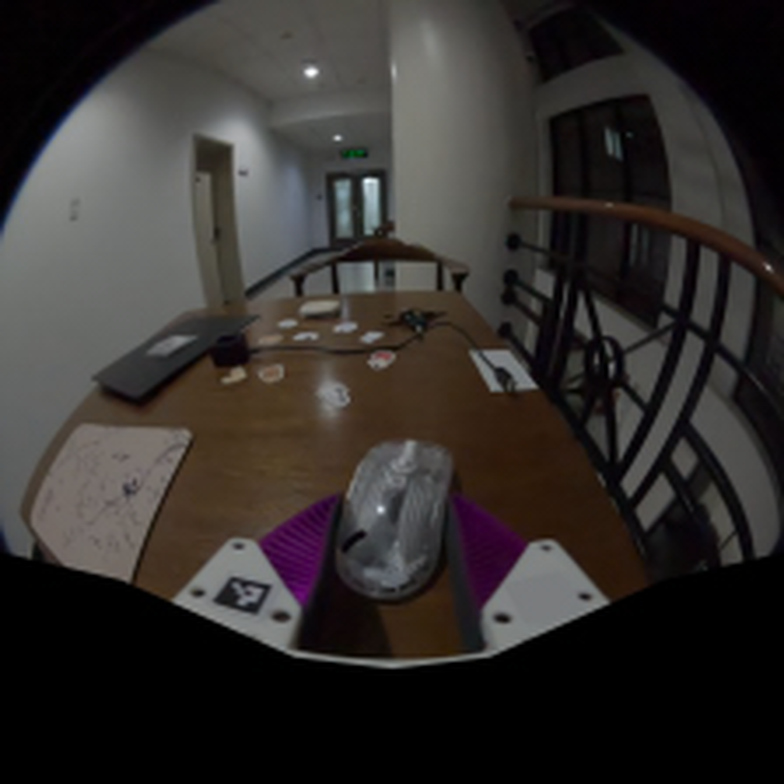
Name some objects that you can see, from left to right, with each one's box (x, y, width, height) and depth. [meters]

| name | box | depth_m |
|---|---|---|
| black laptop | [94, 315, 165, 87] | 0.375 |
| white paper | [147, 336, 49, 21] | 0.449 |
| white sticker | [220, 368, 28, 17] | 0.369 |
| white sticker | [259, 364, 25, 21] | 0.373 |
| wooden chair | [290, 238, 179, 60] | 1.239 |
| white sticker | [315, 382, 35, 24] | 0.330 |
| white sticker | [368, 350, 28, 21] | 0.399 |
| black cable | [430, 322, 88, 70] | 0.345 |
| white paper | [469, 350, 67, 42] | 0.395 |

